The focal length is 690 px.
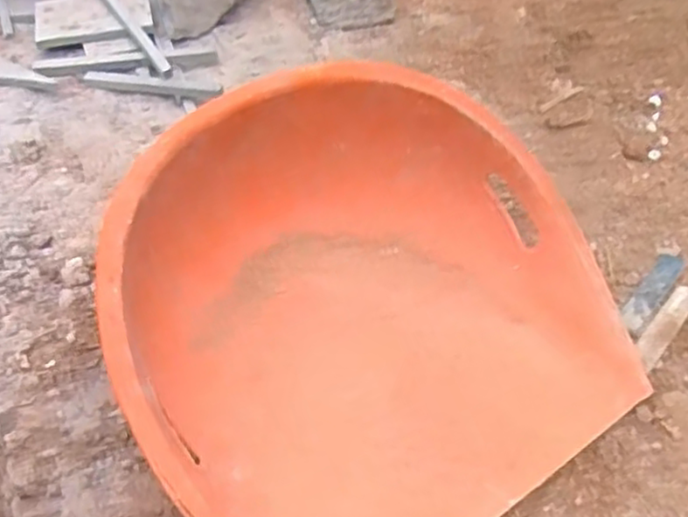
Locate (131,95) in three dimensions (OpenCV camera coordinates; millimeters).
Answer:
(-265, -203, 857)

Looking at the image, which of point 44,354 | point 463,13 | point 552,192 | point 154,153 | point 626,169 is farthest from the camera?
point 463,13

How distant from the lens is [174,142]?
22.94 inches

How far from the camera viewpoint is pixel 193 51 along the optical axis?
89.8 cm

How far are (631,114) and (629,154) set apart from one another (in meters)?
0.087

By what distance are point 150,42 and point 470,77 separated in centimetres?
41.5

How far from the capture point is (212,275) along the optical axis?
0.688 metres

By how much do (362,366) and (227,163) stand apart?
9.13 inches

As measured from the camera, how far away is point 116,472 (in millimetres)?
587

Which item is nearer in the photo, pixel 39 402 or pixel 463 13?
pixel 39 402

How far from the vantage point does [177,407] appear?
590 mm

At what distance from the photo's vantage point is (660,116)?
0.930 m

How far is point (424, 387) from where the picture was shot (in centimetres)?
65.3

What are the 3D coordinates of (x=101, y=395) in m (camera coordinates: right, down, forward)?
(-0.227, 0.128, 0.625)

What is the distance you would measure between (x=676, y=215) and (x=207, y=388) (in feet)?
1.822

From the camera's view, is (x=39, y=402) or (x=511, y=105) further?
(x=511, y=105)

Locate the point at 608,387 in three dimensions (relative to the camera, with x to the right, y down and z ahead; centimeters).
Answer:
(24.0, 11.8, 65.2)

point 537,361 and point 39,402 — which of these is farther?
point 537,361

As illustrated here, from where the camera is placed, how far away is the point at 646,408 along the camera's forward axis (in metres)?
0.659

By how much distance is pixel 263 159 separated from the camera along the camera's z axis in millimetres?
678

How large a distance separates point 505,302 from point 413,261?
0.101 meters

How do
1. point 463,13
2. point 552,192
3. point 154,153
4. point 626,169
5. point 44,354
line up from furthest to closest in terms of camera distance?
point 463,13 > point 626,169 > point 552,192 > point 44,354 > point 154,153

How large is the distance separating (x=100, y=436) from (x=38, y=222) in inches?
9.97
